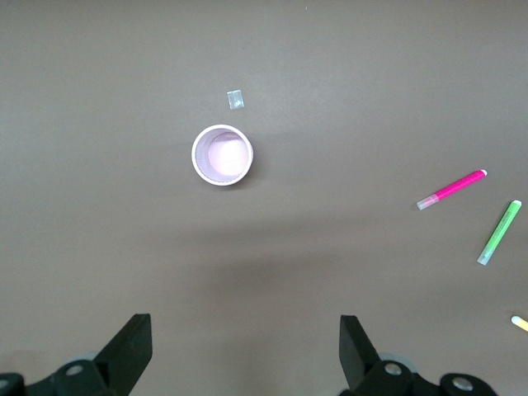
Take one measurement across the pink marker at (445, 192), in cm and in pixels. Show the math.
Real size ≈ 13.3 cm
Endpoints: (418, 207), (485, 171)
Size in the image = √((485 - 418)² + (207 - 171)²) = 76 px
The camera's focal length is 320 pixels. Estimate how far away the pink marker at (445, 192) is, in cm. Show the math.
Distance = focal length × real size / size in the image = 320 × 13.3 / 76 = 56.0 cm
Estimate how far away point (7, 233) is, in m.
0.59
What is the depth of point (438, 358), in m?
0.63
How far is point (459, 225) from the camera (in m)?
0.59
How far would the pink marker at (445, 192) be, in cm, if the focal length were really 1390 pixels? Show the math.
Distance = focal length × real size / size in the image = 1390 × 13.3 / 76 = 243.2 cm
